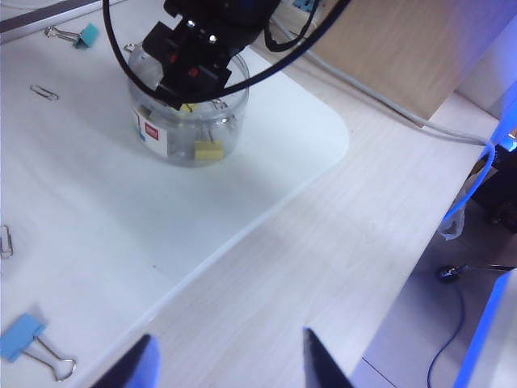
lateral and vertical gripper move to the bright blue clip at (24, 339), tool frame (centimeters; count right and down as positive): -14.2, 11.0
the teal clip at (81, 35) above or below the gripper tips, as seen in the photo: above
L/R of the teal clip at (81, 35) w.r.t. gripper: left
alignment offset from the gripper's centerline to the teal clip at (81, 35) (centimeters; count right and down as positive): -17.9, -4.0
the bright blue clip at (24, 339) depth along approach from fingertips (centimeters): 9.0
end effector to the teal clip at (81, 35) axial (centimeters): 33.5
